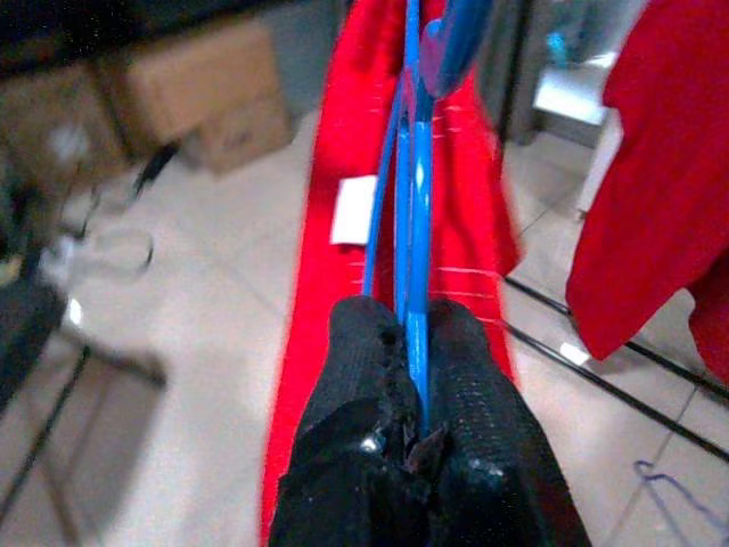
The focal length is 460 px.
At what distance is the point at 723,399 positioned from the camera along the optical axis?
946 millimetres

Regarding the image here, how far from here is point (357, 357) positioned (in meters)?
0.071

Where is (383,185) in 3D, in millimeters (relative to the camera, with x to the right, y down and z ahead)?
(6, -26, 143)

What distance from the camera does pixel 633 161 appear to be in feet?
2.525

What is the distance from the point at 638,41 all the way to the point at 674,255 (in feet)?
1.138

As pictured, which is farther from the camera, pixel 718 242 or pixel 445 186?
pixel 718 242

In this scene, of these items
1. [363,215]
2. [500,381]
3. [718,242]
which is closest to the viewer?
[500,381]

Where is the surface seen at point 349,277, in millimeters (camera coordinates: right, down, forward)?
(-5, 3, 150)

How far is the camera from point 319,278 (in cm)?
15.3

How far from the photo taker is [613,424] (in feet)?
3.023

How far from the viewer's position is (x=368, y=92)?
0.567 ft

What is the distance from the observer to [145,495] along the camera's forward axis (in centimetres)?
86.5

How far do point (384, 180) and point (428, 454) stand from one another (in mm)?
97

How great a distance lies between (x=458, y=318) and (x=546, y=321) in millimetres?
1112

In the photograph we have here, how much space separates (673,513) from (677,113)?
0.681 meters

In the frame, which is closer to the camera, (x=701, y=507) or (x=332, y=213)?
(x=332, y=213)

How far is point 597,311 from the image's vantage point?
35.27 inches

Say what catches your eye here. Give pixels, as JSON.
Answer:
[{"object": "blue hanger", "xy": [412, 194]}]
